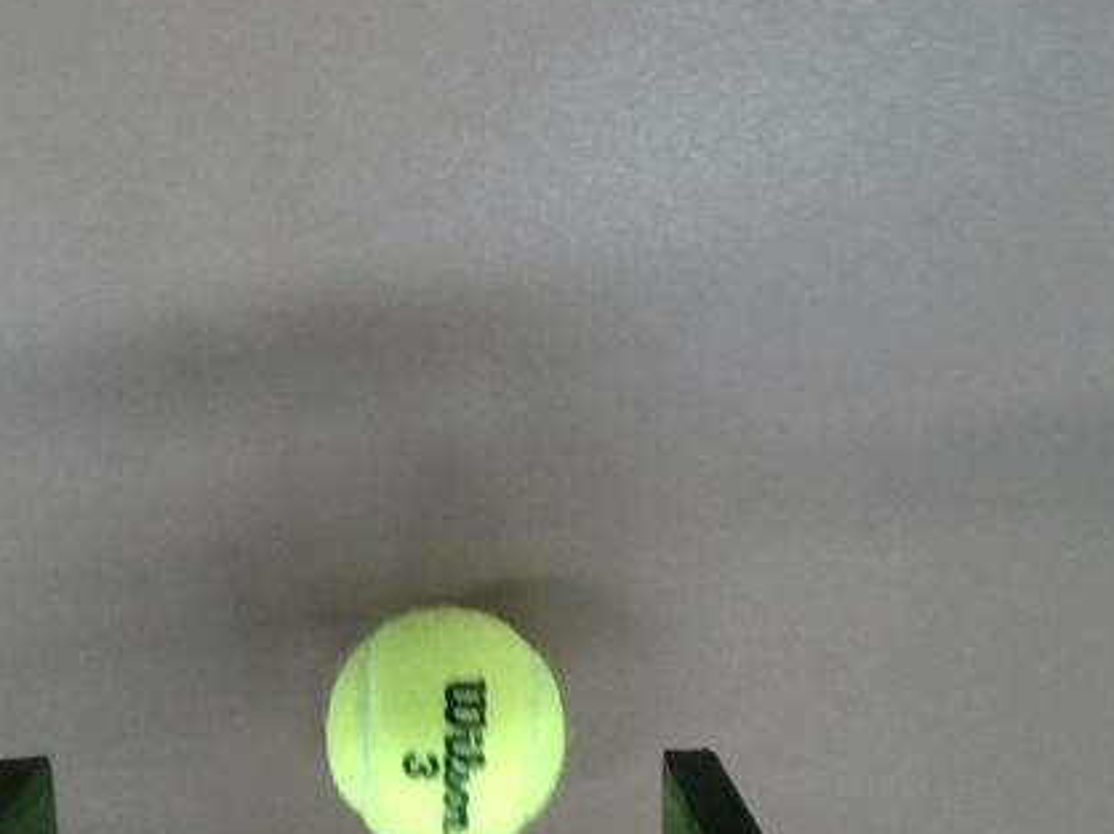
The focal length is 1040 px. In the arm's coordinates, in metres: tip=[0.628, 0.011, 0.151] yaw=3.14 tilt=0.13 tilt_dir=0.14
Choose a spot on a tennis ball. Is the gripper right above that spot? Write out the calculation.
Tennis ball: pixel (449, 704)
Spot straight below the gripper: (451, 522)
Offset right in the picture ≈ 0.004 m
Offset up in the picture ≈ -0.035 m
Picture right, in the arm's axes = (cos(yaw), sin(yaw)) = (cos(3.14), sin(3.14)) = (-1.000, 0.002)
Picture up, in the arm's axes = (-sin(yaw), cos(yaw)) = (-0.002, -1.000)
Move = offset right * picture right + offset up * picture up = 0.004 * (-1.000, 0.002) + (-0.035) * (-0.002, -1.000) = (-0.004, 0.035) m
Goal = tip + move = (0.628, 0.011) + (-0.004, 0.035) = (0.624, 0.046) m
Length of the move = sqrt((-0.004)^2 + 0.035^2) = 0.035 m
Lined up (within 0.02 m)? 0.035 >= 0.02, so no
